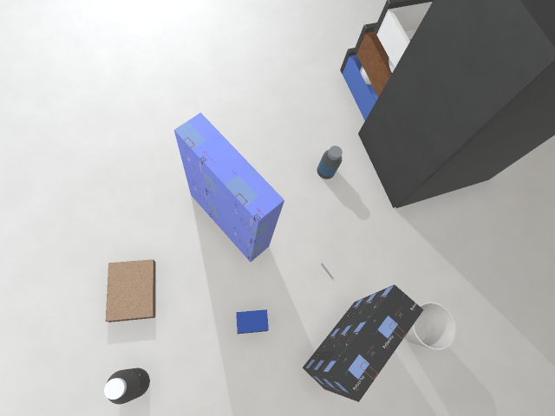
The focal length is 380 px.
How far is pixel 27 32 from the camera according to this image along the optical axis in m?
0.977

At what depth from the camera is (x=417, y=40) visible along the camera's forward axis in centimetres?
67.1

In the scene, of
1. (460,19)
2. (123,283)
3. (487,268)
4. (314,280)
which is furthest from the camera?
(487,268)

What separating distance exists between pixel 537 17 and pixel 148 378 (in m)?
0.832

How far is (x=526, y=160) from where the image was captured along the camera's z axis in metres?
1.006

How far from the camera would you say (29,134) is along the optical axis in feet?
2.868

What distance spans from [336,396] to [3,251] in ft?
2.421

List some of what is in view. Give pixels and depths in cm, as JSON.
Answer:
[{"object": "box", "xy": [362, 342], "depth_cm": 57.4}, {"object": "bottle", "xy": [329, 162], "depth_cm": 85.2}, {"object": "block", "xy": [251, 321], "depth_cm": 74.0}]

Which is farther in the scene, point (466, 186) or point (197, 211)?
point (466, 186)

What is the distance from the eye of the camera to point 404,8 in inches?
30.37

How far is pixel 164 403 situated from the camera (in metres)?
0.707

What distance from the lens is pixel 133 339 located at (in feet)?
2.430

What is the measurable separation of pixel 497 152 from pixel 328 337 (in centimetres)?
50.0

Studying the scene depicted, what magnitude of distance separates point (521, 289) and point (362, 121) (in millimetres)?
551

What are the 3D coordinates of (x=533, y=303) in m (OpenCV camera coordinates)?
(0.587, 0.219, 0.861)

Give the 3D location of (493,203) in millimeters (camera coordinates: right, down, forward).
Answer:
(545, -12, 946)

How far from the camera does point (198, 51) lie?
1.017 metres

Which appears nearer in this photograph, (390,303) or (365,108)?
(390,303)
